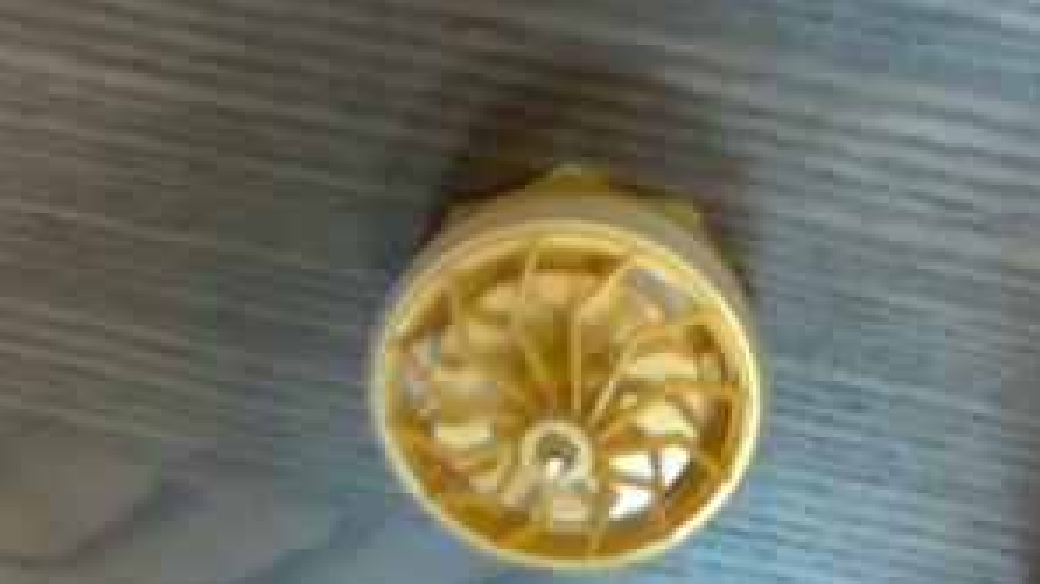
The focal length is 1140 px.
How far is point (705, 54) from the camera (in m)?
0.148
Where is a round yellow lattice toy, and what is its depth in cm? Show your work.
Pixel: (565, 379)
Edges: (387, 447), (748, 305)
Size in the image = sqrt((748 - 387)**2 + (447 - 305)**2) = 388 px
Actual size ~ 5.0 cm
Distance from the camera = focal length * actual size / size in the image = 1140 * 5.0 / 388 = 14.7 cm
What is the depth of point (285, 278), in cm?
16.7
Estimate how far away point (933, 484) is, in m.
0.171
